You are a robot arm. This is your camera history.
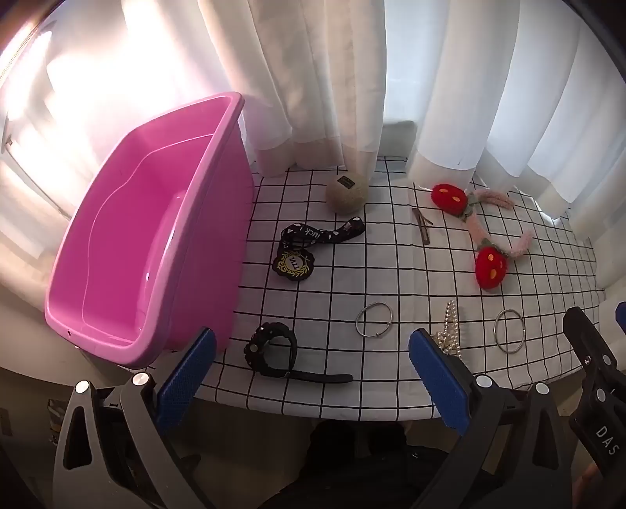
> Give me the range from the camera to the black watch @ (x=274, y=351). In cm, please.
30
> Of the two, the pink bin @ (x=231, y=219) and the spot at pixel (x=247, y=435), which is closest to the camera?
pink bin @ (x=231, y=219)
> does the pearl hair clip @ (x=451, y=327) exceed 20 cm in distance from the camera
yes
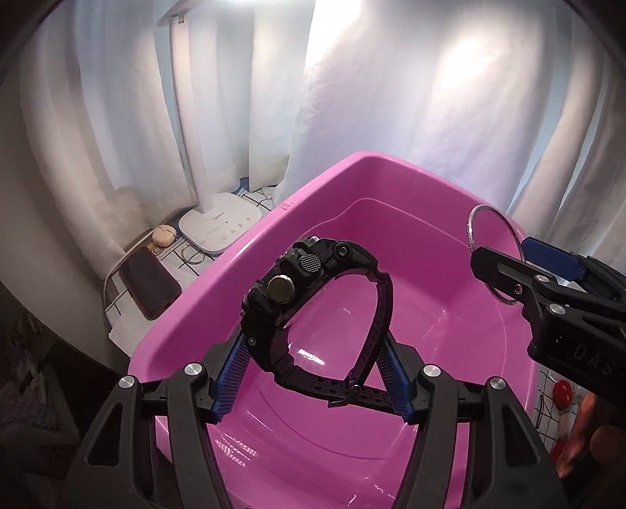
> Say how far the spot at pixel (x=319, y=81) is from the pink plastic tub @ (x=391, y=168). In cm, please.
14
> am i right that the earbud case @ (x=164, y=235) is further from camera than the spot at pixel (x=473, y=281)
yes
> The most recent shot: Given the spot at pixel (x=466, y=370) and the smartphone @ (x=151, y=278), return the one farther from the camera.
smartphone @ (x=151, y=278)
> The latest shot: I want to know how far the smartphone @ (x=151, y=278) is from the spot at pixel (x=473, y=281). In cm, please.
52
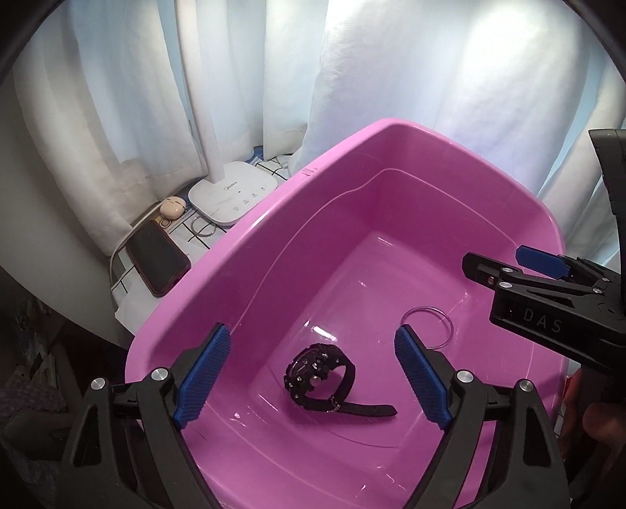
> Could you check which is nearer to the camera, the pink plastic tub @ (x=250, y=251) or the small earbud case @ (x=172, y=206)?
pink plastic tub
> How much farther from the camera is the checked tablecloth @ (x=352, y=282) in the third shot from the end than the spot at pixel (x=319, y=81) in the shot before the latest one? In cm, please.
13
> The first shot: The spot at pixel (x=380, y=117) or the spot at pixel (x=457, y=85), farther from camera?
spot at pixel (x=380, y=117)
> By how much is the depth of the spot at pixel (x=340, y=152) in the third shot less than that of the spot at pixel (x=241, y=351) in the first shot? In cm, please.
12
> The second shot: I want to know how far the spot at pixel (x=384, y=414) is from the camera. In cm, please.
25
